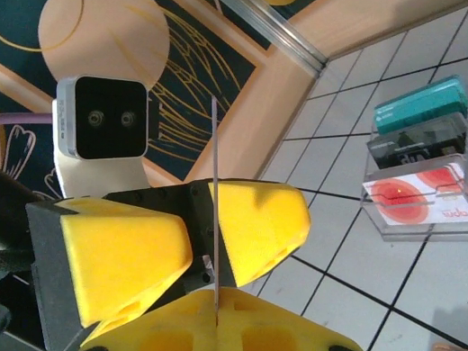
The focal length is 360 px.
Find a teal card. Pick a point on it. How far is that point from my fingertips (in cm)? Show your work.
Where the fingertips would meet: pixel (215, 308), depth ≈ 9.3 cm
Teal card: pixel (419, 106), depth ≈ 33.1 cm
Ahead = object depth − fingertip depth = 33.1 − 9.3 = 23.8 cm
Right of the fingertips ≈ 19.7 cm
Down from the fingertips ≈ -10.1 cm
Distance = √(ahead² + right² + down²) = √(23.8² + 19.7² + (-10.1)²) = 32.5 cm
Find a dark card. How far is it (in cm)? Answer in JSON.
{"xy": [411, 147], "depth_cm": 33.4}
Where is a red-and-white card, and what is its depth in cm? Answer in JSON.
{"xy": [424, 196], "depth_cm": 31.2}
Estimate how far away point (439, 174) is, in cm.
29.0
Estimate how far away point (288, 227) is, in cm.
15.6
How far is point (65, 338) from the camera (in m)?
0.114
